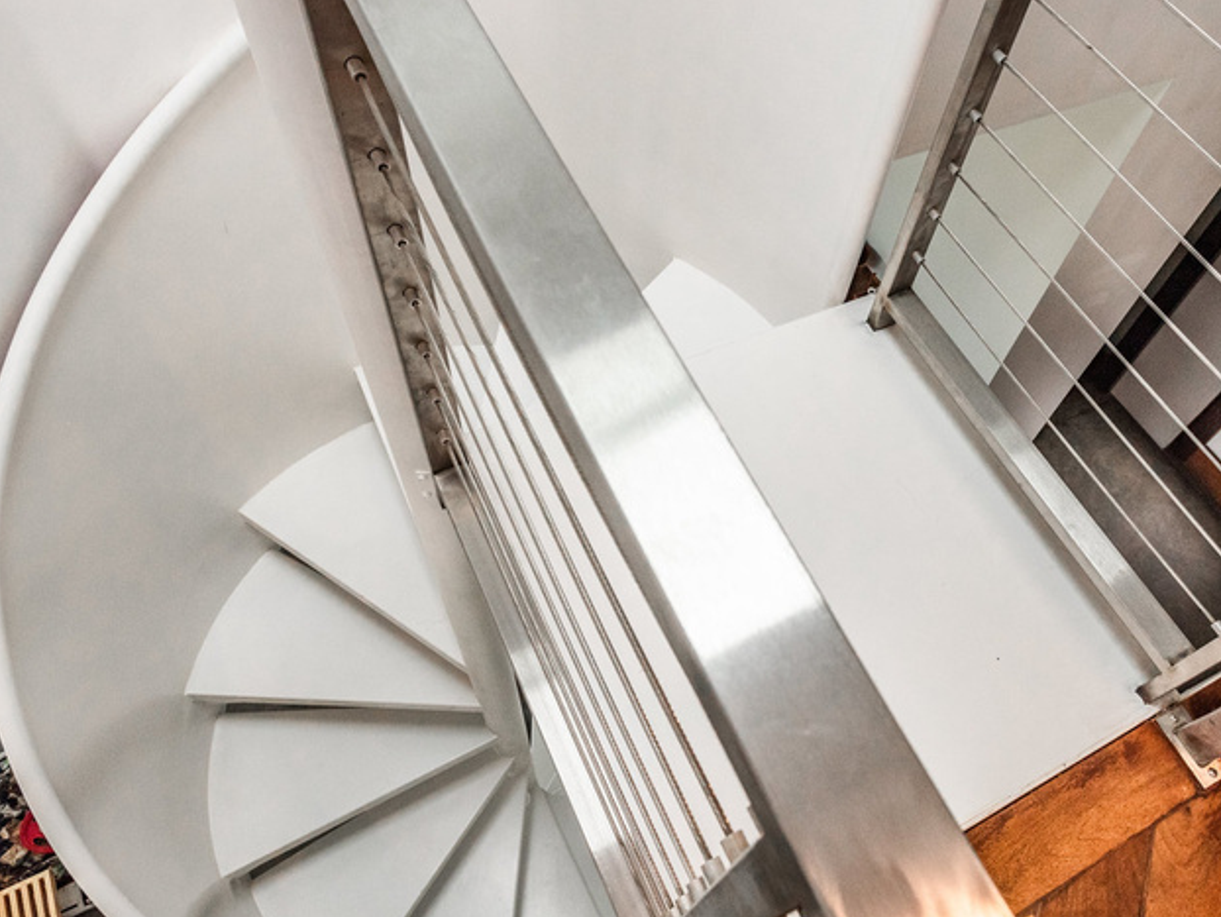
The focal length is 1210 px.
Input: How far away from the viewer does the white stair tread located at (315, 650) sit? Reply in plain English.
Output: The range from the camera to the white stair tread located at (315, 650) is 3.07 m.
